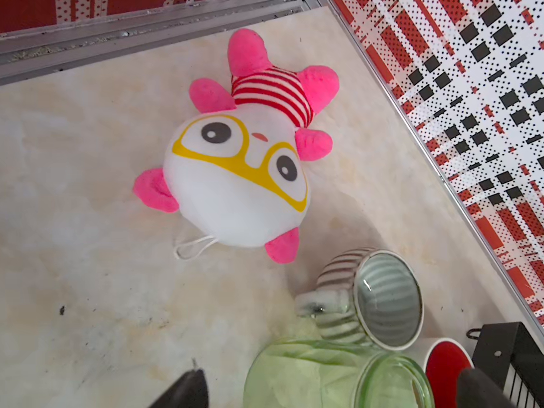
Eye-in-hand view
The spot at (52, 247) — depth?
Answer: Approx. 25.4cm
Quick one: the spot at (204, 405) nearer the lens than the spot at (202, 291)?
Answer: Yes
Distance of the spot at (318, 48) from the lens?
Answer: Approx. 45.3cm
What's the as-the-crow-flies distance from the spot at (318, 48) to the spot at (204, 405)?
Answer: Approx. 44.8cm
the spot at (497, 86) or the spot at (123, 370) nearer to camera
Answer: The spot at (123, 370)
